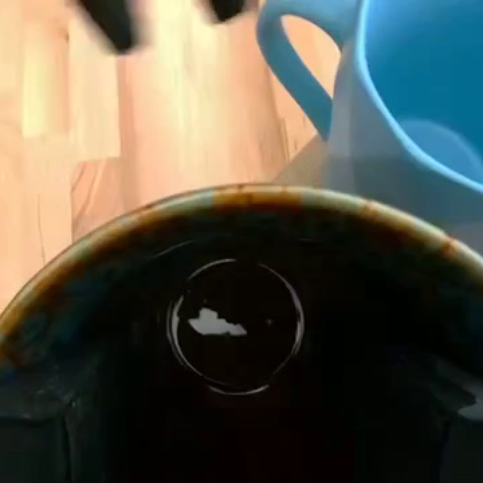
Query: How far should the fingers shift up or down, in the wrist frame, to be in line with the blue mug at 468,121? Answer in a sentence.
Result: Nudge it 40 mm up.
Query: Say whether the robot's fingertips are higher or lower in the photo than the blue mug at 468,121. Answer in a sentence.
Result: The robot's fingertips are lower in the photo.
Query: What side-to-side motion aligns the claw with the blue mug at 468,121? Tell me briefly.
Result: 102 mm right, roughly.
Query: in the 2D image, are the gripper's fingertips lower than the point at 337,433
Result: No.
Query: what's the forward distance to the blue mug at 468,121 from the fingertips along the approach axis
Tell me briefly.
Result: The blue mug at 468,121: 84 mm.
